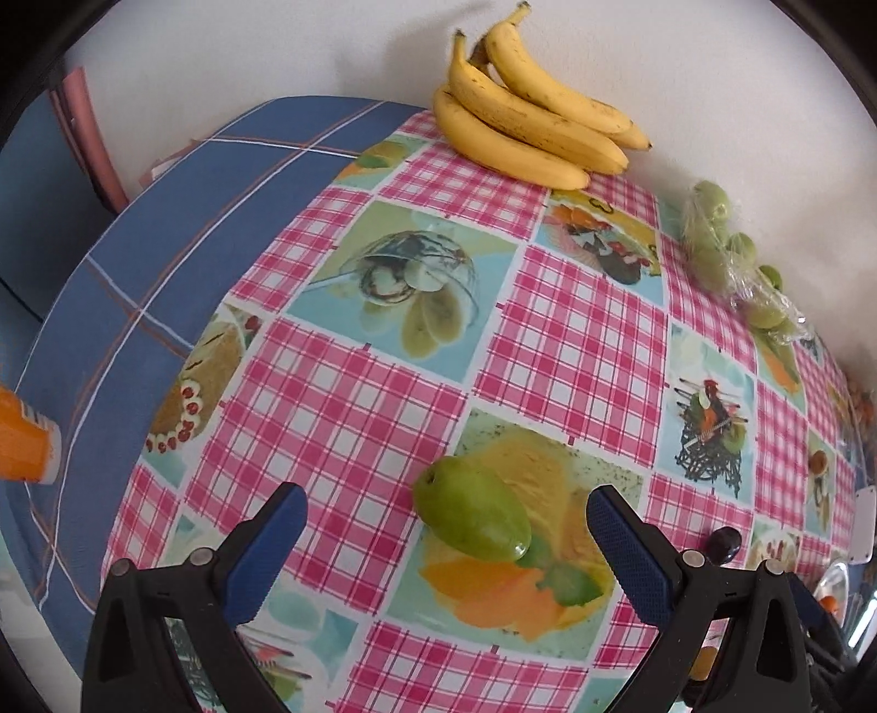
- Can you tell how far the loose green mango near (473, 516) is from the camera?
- 0.125 meters
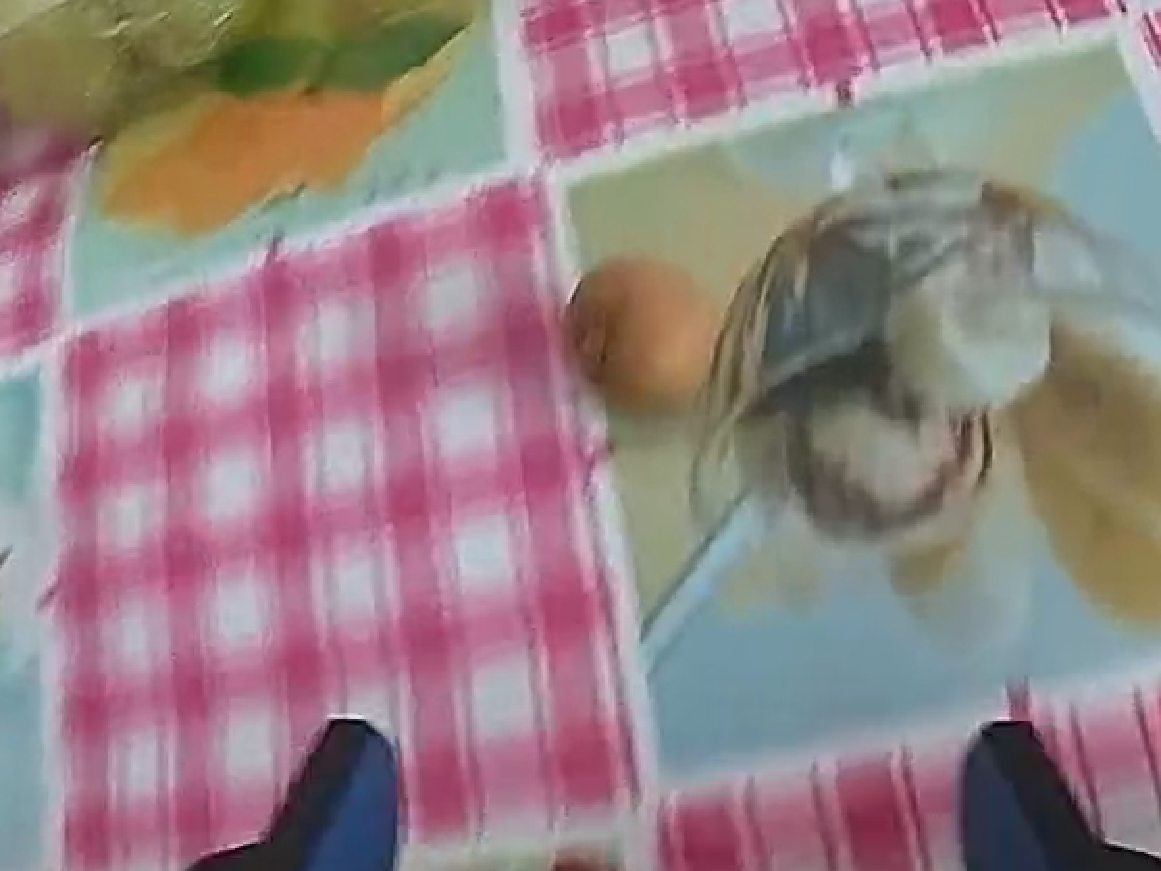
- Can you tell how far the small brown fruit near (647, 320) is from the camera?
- 0.192 meters
